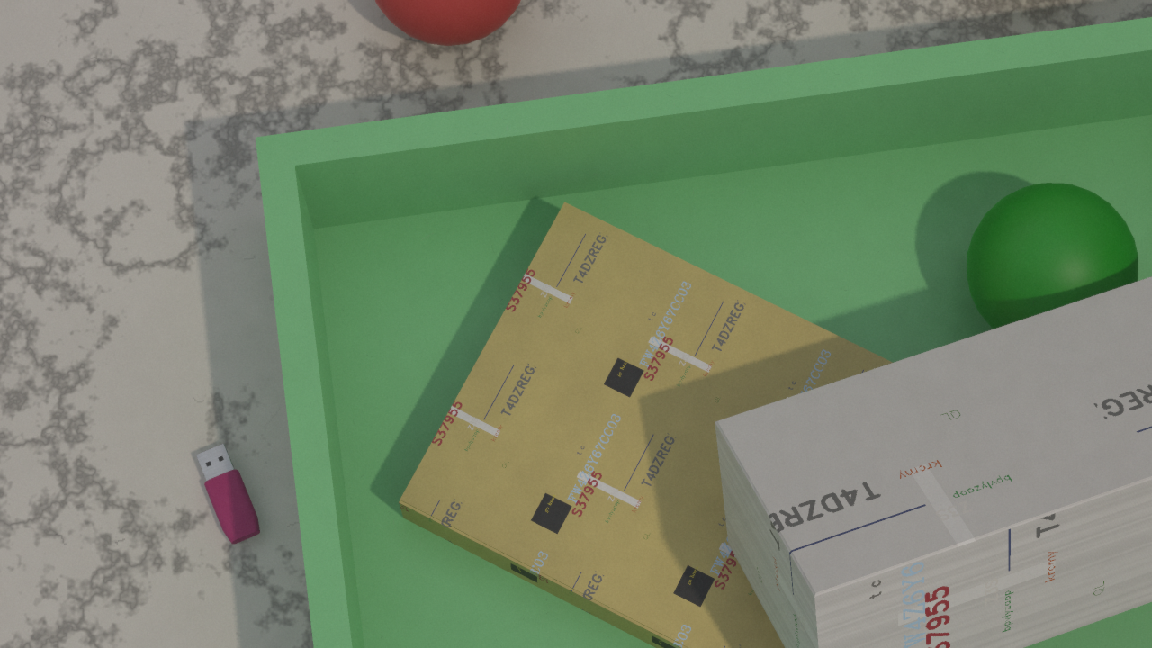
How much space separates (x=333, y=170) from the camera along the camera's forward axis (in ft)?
2.990

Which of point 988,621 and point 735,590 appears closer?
point 988,621

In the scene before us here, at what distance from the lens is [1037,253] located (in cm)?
90.0

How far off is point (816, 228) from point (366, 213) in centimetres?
18.5

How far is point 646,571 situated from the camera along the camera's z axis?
89.9 cm

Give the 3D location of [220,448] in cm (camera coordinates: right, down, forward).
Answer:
(-14.1, 5.0, 93.8)

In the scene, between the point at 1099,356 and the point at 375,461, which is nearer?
the point at 1099,356

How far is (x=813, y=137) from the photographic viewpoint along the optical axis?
0.953 meters

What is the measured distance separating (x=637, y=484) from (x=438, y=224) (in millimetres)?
144

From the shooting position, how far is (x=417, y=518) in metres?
0.920

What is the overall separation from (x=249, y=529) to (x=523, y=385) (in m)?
0.122

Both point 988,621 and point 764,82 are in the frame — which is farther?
point 764,82

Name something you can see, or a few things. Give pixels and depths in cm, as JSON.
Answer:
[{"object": "USB stick", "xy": [229, 495], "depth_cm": 93.1}]

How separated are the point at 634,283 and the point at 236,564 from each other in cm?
19.3

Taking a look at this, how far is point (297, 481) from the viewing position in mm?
864

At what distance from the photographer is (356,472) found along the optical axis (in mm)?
939

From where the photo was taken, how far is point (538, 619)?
922mm

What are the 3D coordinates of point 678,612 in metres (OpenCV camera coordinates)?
(0.039, 0.109, 0.894)
